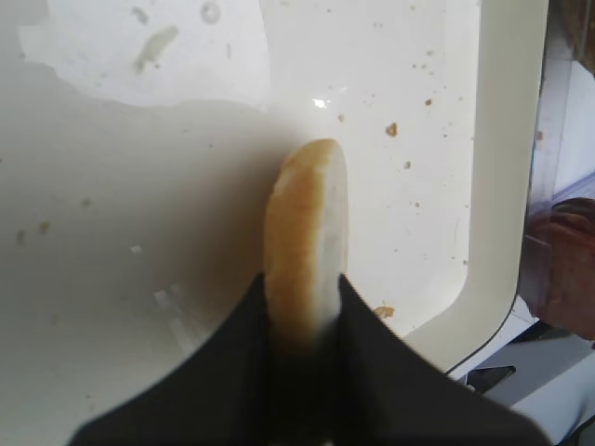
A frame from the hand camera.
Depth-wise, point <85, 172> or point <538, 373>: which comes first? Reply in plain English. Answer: Should be point <85, 172>.
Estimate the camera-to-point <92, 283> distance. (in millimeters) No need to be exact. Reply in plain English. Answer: Maybe 137 millimetres.
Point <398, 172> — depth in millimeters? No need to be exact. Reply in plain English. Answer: Point <398, 172> sits about 192 millimetres away.
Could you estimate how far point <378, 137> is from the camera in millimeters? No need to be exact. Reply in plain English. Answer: 178 millimetres.
